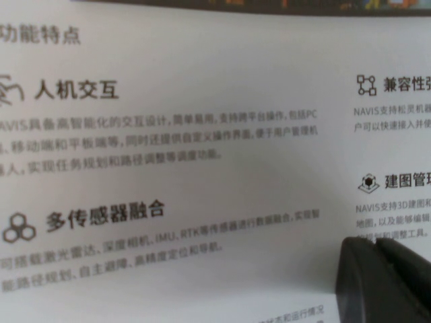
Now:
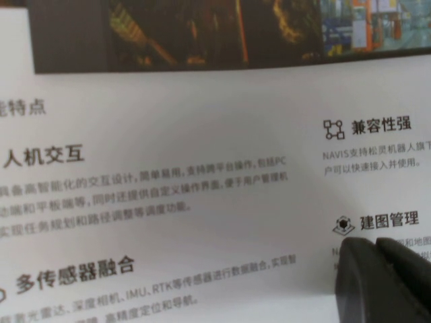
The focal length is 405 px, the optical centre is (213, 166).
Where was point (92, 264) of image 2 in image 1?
[124, 205]
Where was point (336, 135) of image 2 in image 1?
[368, 91]
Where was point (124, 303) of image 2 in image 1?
[153, 246]
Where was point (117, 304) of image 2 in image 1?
[146, 247]
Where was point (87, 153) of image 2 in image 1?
[122, 91]
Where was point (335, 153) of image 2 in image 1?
[365, 110]
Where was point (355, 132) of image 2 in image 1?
[387, 89]
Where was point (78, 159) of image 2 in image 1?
[112, 96]
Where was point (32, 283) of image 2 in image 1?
[63, 222]
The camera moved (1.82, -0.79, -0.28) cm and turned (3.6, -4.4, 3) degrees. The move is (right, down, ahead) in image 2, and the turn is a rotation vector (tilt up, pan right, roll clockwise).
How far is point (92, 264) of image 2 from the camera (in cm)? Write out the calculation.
In image 1: (124, 205)
Lens distortion: small
With the camera's turn undone = (124, 205) rotated by (-3.6, 4.4, -3) degrees = (158, 234)
Disparity in x = 158 - 92 = 66 px
Pixels from centre = 158 - 213 = -55 px
Depth = (focal length * move right - pixels from centre * move ahead) / disparity = (405 * 1.82 - (-55) * (-0.28)) / 66 = (737.1 - 15.4) / 66 = 721.7 / 66 = 10.9 cm
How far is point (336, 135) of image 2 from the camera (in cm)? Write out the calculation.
In image 1: (368, 91)
Lens distortion: small
With the camera's turn undone = (368, 91) rotated by (-3.6, 4.4, -3) degrees = (399, 106)
Disparity in x = 399 - 336 = 63 px
Pixels from centre = 399 - 213 = 186 px
Depth = (focal length * move right - pixels from centre * move ahead) / disparity = (405 * 1.82 - 186 * (-0.28)) / 63 = (737.1 - (-52.08)) / 63 = 789.18 / 63 = 12.5 cm
